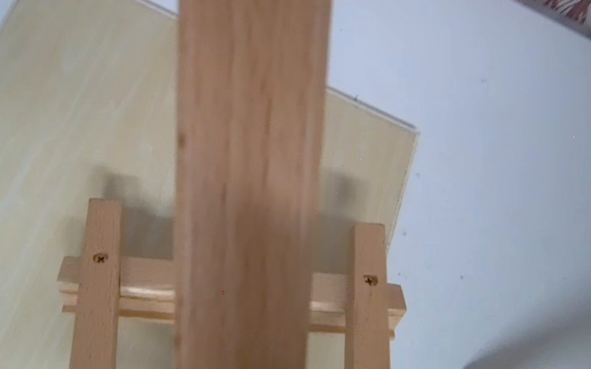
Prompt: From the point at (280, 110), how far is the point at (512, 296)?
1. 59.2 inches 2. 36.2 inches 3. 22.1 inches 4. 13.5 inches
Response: 4

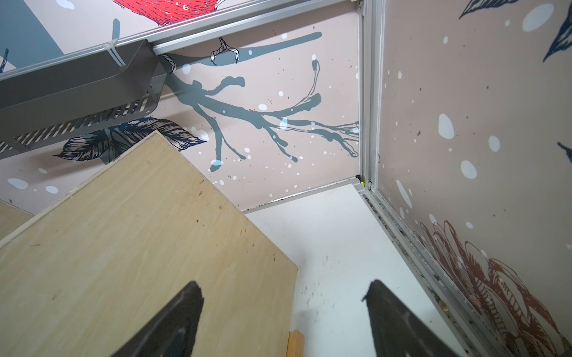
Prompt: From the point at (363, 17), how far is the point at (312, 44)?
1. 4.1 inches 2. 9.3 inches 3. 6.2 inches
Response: 1

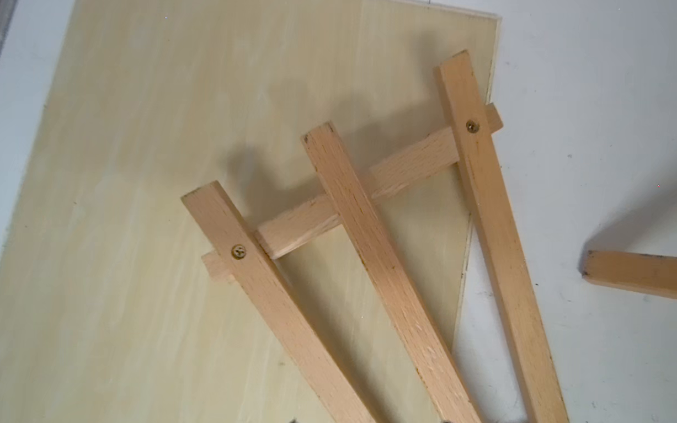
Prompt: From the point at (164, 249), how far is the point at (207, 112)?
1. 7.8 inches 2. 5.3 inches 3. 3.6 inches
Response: 3

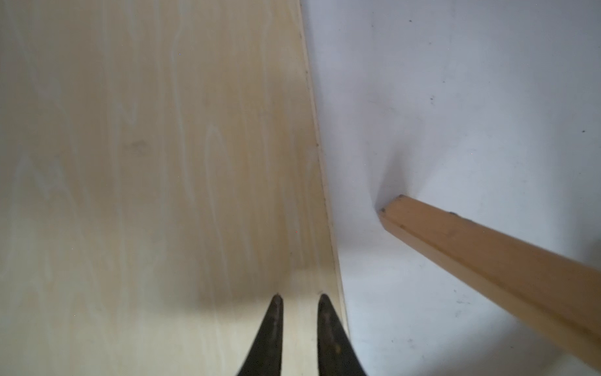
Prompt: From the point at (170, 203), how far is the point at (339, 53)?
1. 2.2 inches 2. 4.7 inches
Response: 2

